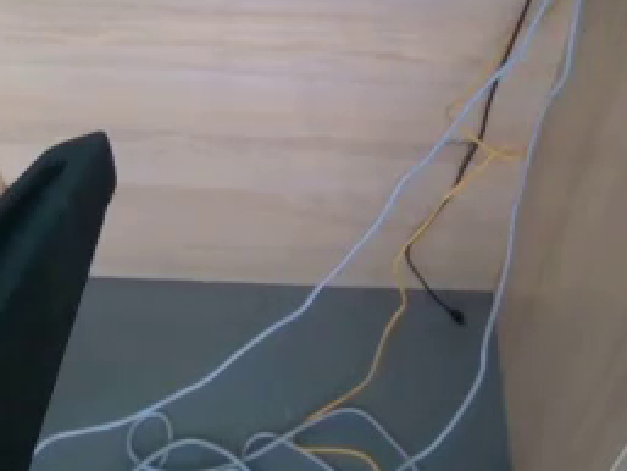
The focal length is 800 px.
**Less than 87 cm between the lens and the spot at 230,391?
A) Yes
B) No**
B)

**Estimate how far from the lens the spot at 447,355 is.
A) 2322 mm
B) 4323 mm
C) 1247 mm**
C)

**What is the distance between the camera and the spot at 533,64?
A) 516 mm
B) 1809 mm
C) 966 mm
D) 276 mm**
C)

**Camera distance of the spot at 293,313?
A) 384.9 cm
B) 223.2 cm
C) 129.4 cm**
C)

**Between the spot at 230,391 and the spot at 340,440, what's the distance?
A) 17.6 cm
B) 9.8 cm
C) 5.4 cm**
A)

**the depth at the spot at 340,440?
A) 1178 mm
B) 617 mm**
A)

